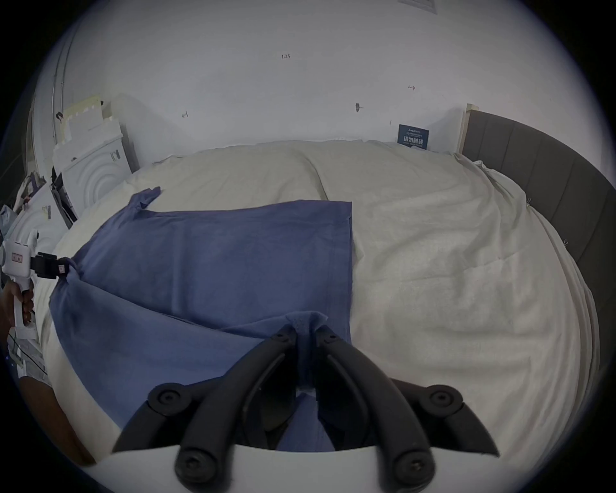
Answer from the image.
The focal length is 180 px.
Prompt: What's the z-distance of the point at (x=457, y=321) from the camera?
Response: 13.2 cm.

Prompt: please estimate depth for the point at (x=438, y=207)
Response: 27.1 cm.

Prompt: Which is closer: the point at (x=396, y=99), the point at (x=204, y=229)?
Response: The point at (x=204, y=229).

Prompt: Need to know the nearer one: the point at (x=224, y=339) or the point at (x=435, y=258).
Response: The point at (x=224, y=339).

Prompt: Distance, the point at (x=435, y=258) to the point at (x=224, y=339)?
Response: 24.6 cm.

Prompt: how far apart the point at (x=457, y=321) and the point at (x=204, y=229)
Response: 33.0 cm.

